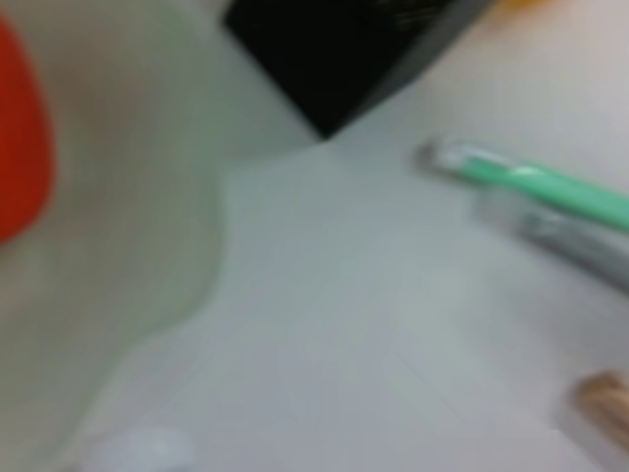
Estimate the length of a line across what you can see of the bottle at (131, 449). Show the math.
True span ≈ 3.5 cm
Edges: (90, 449), (195, 449)
Span in the image = 195 - 90 = 105 px
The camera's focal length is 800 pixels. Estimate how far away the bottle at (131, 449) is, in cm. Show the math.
Distance from the camera = focal length * true span / span in the image = 800 * 3.5 / 105 = 26.7 cm
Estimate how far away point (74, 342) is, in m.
0.27
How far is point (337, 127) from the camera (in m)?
0.34
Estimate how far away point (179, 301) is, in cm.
28.9
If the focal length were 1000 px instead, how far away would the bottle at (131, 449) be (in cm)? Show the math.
Distance from the camera = focal length * true span / span in the image = 1000 * 3.5 / 105 = 33.3 cm
